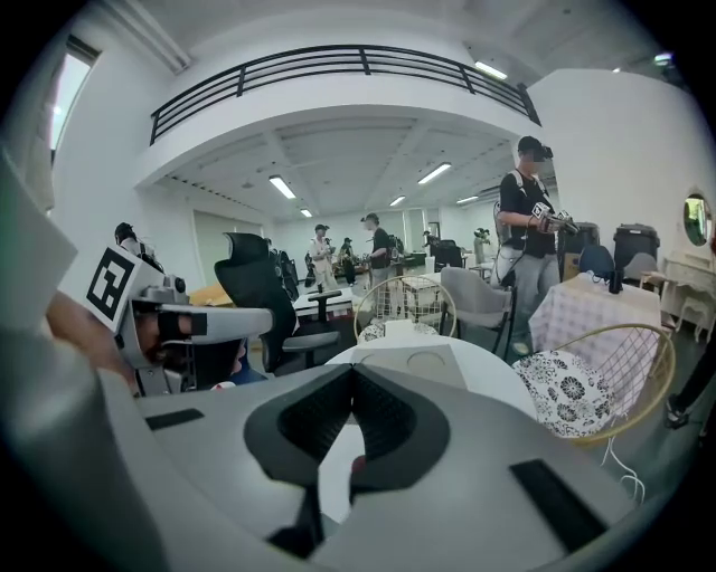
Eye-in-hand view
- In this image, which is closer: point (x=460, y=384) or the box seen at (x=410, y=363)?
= point (x=460, y=384)
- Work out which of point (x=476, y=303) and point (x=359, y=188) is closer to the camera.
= point (x=476, y=303)
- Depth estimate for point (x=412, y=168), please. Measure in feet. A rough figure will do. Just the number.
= 11
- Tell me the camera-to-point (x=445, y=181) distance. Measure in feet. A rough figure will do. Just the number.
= 14
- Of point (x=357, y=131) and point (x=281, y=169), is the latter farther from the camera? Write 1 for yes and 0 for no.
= 1
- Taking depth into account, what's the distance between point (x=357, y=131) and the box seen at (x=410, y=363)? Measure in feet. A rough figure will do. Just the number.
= 9
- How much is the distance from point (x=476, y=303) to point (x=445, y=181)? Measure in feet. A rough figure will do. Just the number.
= 16
